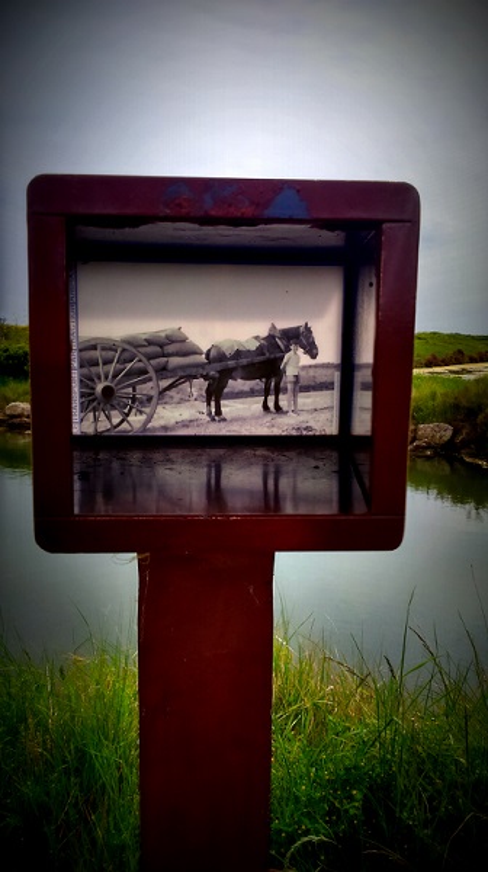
Measured end to end, the black and white photograph is approximately 11in.
The camera sees the black and white photograph at a depth of 28in.
